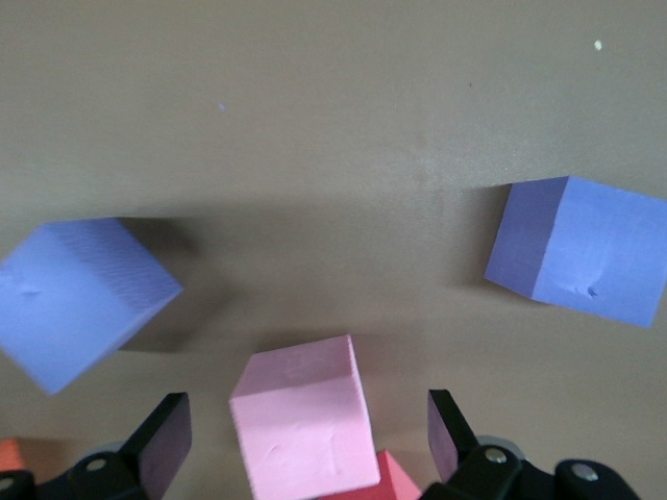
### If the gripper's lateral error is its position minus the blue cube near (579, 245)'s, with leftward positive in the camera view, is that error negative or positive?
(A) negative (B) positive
(B) positive

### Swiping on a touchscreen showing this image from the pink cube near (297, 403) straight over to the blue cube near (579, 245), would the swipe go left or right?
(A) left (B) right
(B) right

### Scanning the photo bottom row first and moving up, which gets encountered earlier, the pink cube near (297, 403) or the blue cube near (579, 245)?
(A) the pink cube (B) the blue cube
(A) the pink cube

